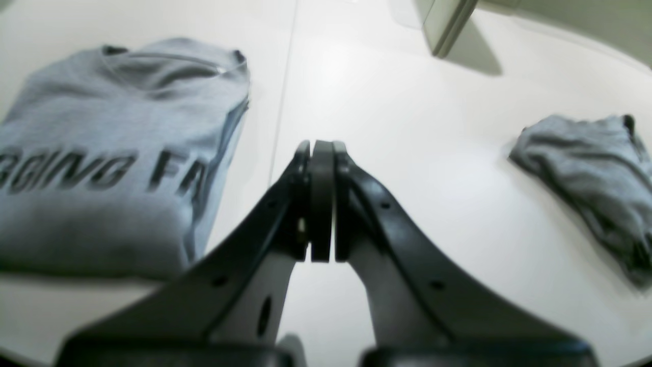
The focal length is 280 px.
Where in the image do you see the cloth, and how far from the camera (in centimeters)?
(586, 168), 27.0 centimeters

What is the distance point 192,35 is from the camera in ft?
1.095

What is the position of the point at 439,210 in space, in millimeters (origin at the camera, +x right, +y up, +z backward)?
(105, -25, -261)

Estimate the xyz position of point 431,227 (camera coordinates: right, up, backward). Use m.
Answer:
(0.093, -0.039, -0.247)

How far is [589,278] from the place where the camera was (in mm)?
245

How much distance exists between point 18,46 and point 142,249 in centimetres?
27.4

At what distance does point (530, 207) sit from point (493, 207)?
43 mm

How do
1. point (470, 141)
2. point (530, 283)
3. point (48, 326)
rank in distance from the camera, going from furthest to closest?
point (470, 141), point (530, 283), point (48, 326)

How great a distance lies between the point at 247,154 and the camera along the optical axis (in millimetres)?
242

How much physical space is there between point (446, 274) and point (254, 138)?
0.224 m

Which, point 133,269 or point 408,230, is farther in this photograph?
point 133,269

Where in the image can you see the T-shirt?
[103,153]

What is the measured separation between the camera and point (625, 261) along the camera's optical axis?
0.253m

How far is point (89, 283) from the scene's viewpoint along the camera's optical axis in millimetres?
172

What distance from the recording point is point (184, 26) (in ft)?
1.115

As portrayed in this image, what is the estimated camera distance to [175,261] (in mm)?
184

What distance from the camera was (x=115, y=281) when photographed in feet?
0.578

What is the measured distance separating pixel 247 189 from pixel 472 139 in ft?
0.846

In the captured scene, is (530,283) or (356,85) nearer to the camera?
(530,283)
